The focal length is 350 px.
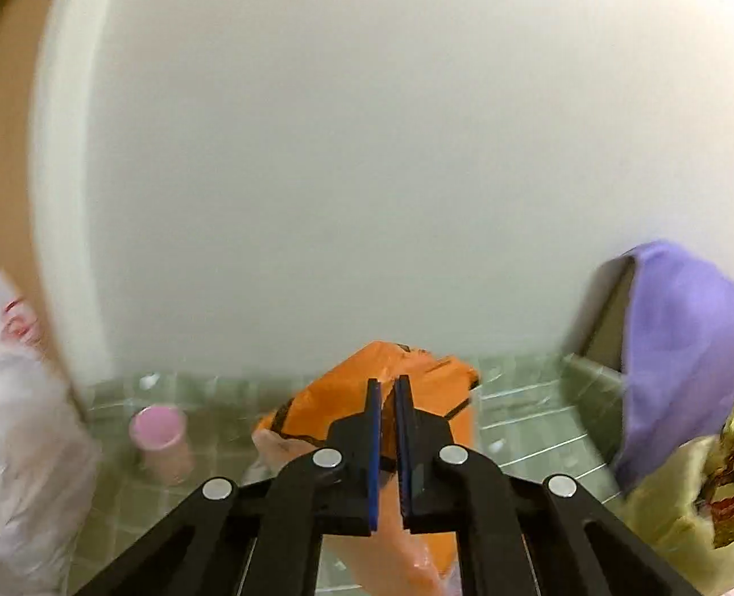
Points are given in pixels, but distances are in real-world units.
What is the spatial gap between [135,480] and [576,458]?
0.501 meters

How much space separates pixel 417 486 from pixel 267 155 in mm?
240

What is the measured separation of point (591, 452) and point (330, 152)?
1.513 feet

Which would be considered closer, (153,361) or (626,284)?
(153,361)

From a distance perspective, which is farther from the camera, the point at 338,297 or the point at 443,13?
the point at 338,297

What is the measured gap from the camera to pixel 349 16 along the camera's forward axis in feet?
0.627

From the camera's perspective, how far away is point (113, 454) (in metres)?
0.246

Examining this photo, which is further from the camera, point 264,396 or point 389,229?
point 264,396

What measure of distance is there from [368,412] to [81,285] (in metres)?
0.289

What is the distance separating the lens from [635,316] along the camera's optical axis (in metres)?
0.355

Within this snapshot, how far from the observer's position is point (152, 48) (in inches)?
6.59

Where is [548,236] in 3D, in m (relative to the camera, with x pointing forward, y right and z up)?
(0.334, 0.193, 0.067)

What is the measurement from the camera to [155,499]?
252 mm

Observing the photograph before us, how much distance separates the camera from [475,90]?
0.785 ft

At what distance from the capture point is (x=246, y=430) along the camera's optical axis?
1.097 ft

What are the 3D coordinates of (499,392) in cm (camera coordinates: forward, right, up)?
(37.4, 15.3, -11.0)

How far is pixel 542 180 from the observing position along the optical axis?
11.66 inches
